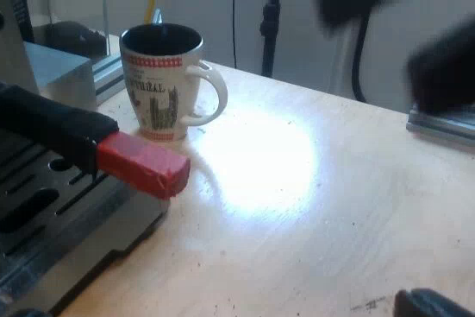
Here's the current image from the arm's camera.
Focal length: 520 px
Q: How broad is the printed white mug located at (165, 78)?
Options: 43 mm | 90 mm
A: 90 mm
Q: Estimate how far the drip tray located at (9, 216) lies from the printed white mug located at (165, 78) in the physical scene.
Options: 145 mm | 72 mm | 206 mm | 102 mm
A: 206 mm
Q: Which object, the printed white mug located at (165, 78) or the drip tray located at (9, 216), has more distance to the camera?
Options: the drip tray | the printed white mug
A: the printed white mug
